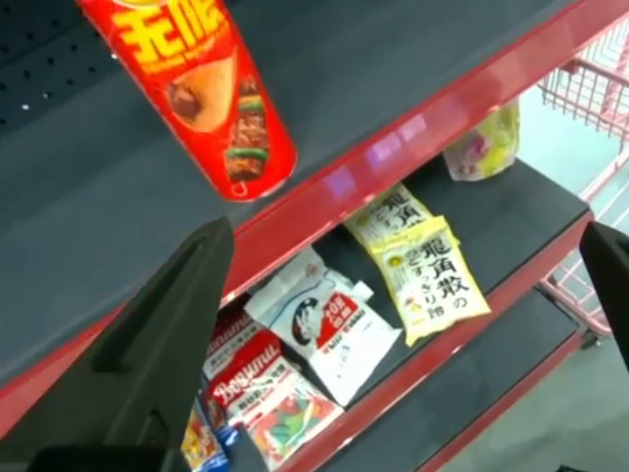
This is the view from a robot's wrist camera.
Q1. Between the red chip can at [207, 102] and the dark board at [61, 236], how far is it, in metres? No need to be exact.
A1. Estimated: 0.20 m.

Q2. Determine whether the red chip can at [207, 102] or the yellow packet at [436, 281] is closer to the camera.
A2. It looks like the red chip can is nearer.

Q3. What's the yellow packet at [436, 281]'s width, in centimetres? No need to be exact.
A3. About 12 cm across.

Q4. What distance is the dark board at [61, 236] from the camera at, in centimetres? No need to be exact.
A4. 36 cm from the camera.

